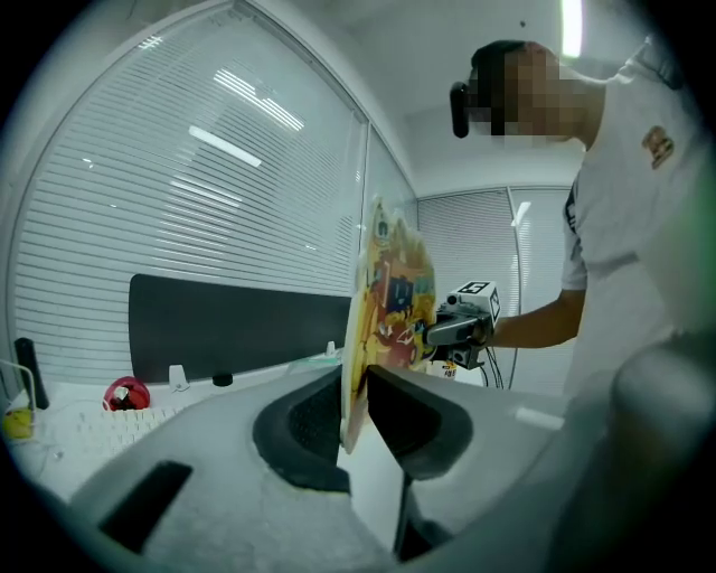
Distance, pixel <375, 163> to pixel <470, 315>, in m? -> 1.31
Find the depth of pixel <375, 163>. I need it in m. -> 1.14
Which of these is closer to the viewer: pixel <444, 274> or pixel <432, 341>? -> pixel <432, 341>
